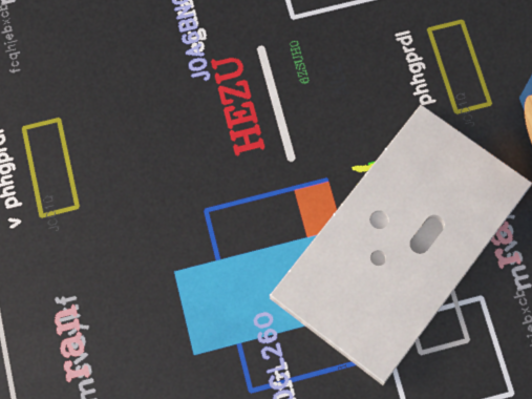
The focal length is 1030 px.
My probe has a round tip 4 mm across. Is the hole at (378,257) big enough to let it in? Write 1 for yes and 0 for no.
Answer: 1
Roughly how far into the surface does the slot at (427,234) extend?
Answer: Around 7 mm
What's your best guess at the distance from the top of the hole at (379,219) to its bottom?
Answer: Around 3 mm
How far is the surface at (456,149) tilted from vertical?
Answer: Around 90°
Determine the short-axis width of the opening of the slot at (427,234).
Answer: Around 10 mm
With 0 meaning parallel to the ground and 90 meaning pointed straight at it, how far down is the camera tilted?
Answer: Around 73°
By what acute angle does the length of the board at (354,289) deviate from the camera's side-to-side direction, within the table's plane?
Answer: Around 52°
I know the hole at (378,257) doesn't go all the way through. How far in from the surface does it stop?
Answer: Around 4 mm
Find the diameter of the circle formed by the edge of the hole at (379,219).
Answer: Around 10 mm
